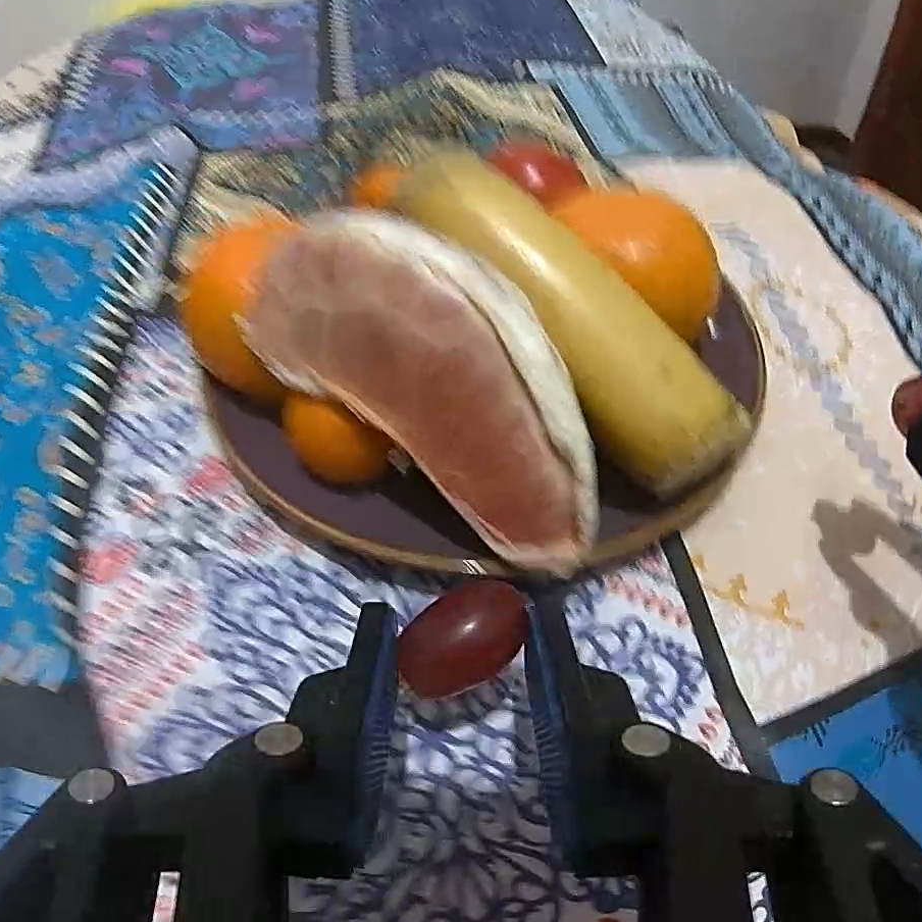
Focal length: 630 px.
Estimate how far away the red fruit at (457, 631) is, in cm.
12.7
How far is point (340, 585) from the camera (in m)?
0.16
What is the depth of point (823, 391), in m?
0.22
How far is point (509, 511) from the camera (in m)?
0.14
